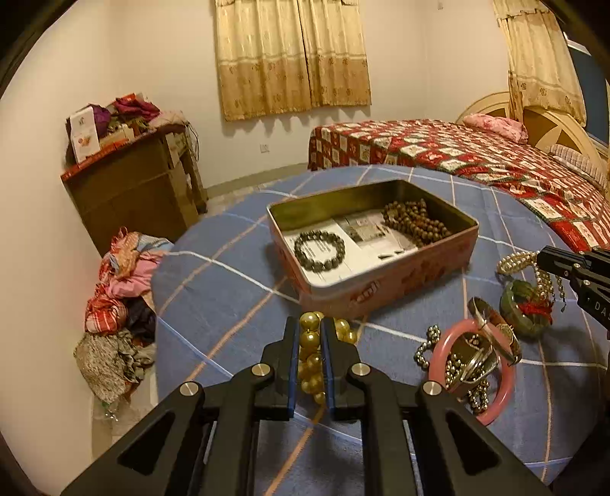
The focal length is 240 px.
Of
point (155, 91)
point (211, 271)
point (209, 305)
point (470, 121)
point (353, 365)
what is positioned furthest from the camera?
point (470, 121)

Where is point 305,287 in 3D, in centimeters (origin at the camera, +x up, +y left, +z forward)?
(-1.8, 0.1, 16.9)

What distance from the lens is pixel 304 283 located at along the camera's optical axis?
0.170m

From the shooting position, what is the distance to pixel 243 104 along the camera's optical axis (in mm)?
1698

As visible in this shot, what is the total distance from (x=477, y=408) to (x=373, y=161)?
3.141 ft

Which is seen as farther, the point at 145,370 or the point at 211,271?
the point at 145,370

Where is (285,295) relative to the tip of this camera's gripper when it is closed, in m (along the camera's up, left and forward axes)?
(0.005, 0.020, 0.087)

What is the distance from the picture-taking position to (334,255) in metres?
0.257

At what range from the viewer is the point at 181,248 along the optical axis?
310mm

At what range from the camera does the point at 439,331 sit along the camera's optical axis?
0.538 feet

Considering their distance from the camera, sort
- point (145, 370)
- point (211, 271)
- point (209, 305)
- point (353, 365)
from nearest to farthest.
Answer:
point (353, 365)
point (209, 305)
point (211, 271)
point (145, 370)

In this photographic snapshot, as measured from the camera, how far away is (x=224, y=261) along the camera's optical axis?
0.839 feet

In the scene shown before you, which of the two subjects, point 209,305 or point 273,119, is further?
point 273,119

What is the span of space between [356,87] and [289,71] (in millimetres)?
720

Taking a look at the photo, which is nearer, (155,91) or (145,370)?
(145,370)

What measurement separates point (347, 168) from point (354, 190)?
0.648 feet

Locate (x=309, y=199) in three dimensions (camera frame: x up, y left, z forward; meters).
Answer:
(0.077, -0.002, 0.282)

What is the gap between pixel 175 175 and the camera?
0.990 m

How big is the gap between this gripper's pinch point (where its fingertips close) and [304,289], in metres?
0.048

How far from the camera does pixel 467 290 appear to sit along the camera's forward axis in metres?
0.194

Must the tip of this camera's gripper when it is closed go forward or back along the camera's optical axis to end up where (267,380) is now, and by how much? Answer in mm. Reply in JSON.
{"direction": "back", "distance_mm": 61}

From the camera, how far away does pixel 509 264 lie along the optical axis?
7.49 inches

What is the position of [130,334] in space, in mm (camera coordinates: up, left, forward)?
(-316, 781, 786)

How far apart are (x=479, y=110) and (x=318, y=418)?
2.884m

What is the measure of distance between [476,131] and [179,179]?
2.280m

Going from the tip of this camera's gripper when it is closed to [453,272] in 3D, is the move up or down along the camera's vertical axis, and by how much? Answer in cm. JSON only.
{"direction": "up", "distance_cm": 2.4}

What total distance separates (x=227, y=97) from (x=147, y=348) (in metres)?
2.003
